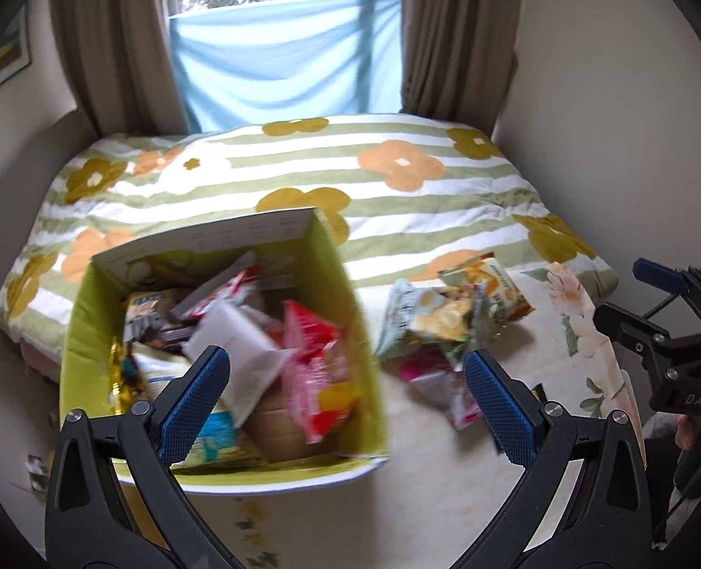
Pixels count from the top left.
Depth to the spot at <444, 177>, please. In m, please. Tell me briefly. Measured from the camera, the spot at <444, 177> is 0.836m away.
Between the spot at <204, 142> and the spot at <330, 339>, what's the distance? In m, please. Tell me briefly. The distance of the spot at <204, 142> from the spot at <330, 339> is about 1.059m.
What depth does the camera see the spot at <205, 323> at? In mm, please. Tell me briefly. From the lens, the spot at <205, 323> is about 232mm away.
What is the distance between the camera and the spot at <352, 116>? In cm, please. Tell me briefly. The distance between the lens and the spot at <352, 116> is 99.6cm.
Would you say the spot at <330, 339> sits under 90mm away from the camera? No
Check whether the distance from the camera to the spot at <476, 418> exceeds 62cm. No
